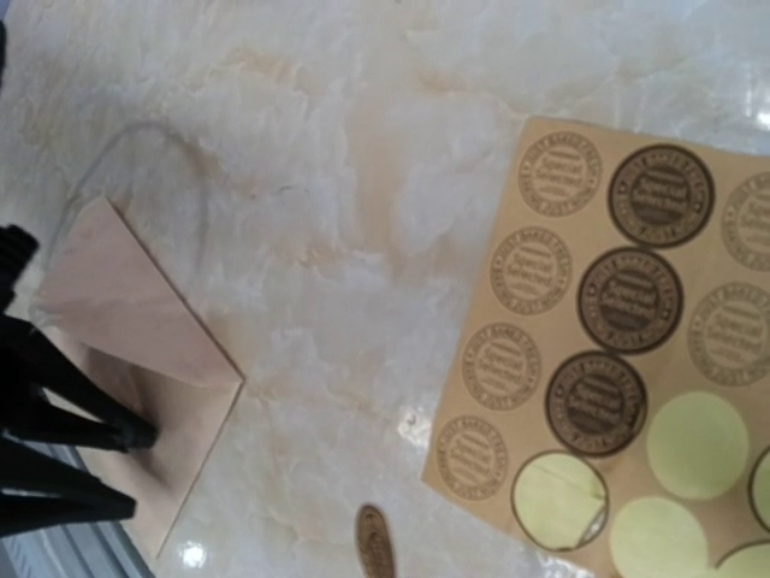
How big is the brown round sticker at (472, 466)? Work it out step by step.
Actual size ≈ 2.5 cm
Opposite edges: (472, 417), (472, 500)
Size in pixels = 500 − 417 = 83 px
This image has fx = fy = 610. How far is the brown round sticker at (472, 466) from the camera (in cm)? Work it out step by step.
Depth = focal length × actual size / size in pixels = 610 × 2.5 / 83 = 18.4 cm
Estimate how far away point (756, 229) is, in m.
0.13
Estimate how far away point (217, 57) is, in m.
0.28
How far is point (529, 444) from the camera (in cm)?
16.4
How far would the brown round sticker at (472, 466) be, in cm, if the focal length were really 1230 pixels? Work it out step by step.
Depth = focal length × actual size / size in pixels = 1230 × 2.5 / 83 = 37.0 cm
